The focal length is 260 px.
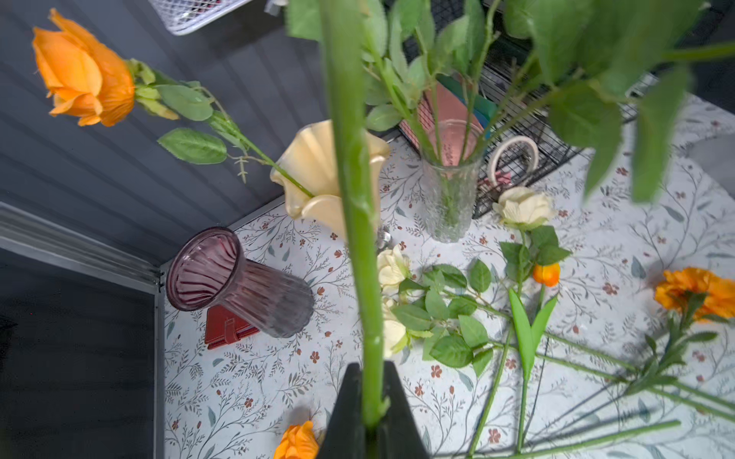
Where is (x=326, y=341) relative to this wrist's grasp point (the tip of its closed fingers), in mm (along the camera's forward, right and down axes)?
(343, -69, 128)

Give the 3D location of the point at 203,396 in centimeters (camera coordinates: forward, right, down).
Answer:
(44.8, -28.5, 27.2)

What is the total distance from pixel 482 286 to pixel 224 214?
0.569 metres

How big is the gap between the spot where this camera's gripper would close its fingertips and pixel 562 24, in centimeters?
21.8

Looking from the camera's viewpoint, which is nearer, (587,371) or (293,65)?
(587,371)

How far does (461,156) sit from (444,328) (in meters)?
0.230

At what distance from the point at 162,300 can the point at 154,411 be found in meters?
0.203

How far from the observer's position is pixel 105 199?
471mm

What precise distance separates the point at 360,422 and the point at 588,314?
438mm

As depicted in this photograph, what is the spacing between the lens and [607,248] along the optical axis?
39.6 cm

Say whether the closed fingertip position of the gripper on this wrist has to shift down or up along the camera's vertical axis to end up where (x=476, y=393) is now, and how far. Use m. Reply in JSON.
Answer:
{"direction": "down", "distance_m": 0.162}

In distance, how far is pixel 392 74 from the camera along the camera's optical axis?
9.71 inches

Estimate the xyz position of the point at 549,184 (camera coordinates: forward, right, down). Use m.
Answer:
(0.463, 0.329, -0.076)

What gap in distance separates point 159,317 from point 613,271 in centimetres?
85.5

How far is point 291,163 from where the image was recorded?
1.080ft

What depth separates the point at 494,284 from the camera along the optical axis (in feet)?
1.350

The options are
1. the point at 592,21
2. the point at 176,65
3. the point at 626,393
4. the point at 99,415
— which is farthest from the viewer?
the point at 99,415

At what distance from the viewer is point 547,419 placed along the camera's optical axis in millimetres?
326

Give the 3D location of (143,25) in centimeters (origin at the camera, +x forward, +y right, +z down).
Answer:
(33.4, -29.0, -24.8)

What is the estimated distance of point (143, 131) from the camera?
419 mm

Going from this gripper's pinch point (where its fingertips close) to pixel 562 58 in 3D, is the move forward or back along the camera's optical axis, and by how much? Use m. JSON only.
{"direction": "forward", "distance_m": 0.071}

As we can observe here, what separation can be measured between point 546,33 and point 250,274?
36.0 centimetres

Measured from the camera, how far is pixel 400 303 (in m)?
0.424

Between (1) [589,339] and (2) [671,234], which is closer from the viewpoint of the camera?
(1) [589,339]

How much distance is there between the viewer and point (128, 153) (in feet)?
1.416

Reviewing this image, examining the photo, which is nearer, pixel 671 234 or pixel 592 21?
pixel 592 21

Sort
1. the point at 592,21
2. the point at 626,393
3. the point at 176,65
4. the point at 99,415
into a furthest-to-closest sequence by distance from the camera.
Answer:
the point at 99,415, the point at 176,65, the point at 626,393, the point at 592,21
